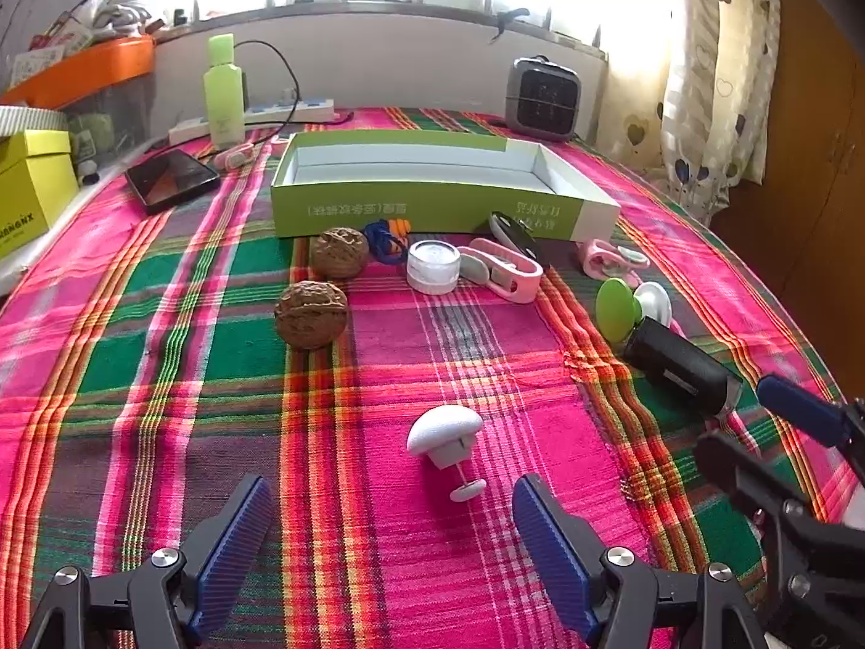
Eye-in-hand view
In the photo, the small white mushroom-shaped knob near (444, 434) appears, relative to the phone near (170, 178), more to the right.
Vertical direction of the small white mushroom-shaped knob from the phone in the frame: down
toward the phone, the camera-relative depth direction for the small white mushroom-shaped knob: farther
